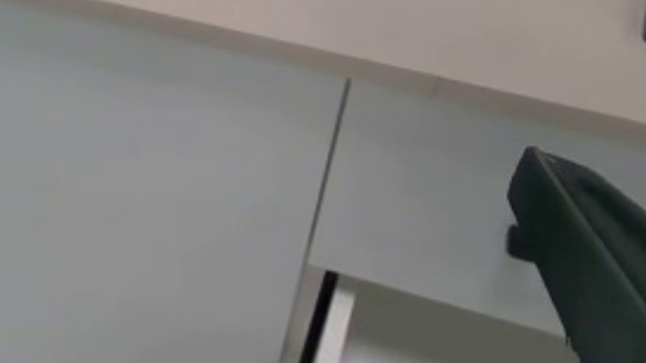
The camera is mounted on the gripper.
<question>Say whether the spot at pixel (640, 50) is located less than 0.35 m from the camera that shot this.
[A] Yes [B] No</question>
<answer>B</answer>
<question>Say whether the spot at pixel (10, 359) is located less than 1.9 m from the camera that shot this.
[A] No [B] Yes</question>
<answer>B</answer>
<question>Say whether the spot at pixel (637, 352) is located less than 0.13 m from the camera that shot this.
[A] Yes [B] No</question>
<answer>A</answer>
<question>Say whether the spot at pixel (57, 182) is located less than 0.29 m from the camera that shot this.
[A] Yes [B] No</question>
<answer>B</answer>
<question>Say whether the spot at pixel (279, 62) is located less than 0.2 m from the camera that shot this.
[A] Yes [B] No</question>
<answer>B</answer>
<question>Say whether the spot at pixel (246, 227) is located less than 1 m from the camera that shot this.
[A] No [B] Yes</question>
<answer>B</answer>
